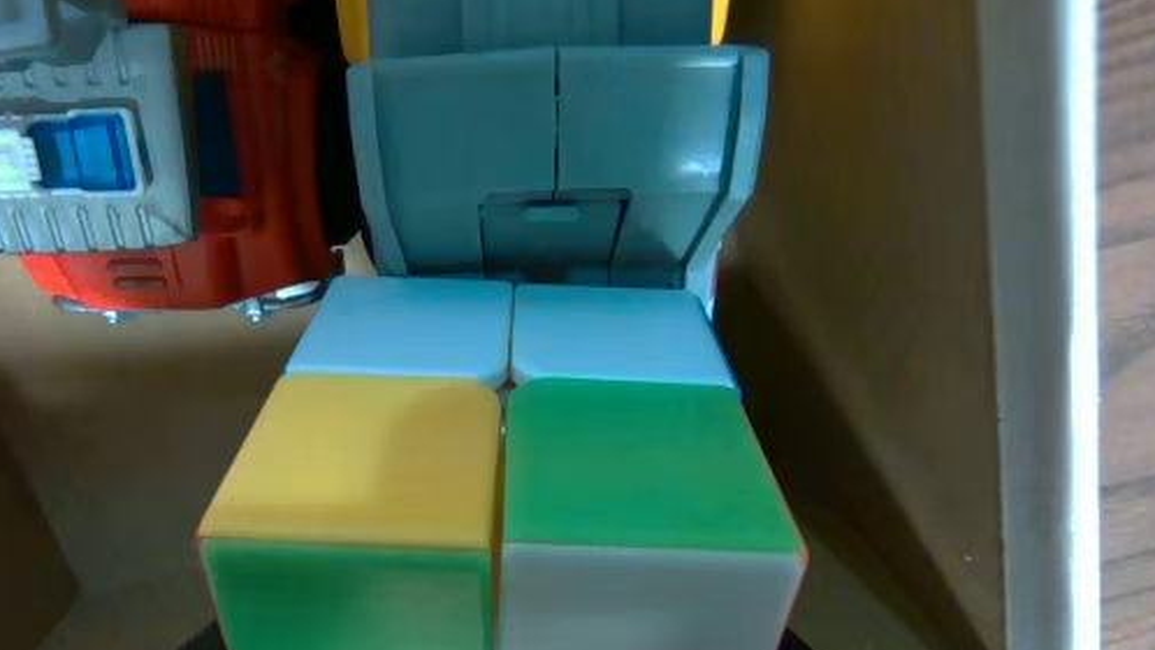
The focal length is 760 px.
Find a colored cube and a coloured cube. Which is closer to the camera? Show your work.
Colored cube: at (650, 535), depth ≈ 5.9 cm
Coloured cube: at (397, 326), depth ≈ 8.3 cm
Compare the depths: 5.9 < 8.3
Closer: colored cube
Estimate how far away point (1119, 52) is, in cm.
15.6
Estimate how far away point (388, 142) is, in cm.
8.7
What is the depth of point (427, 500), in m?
0.062
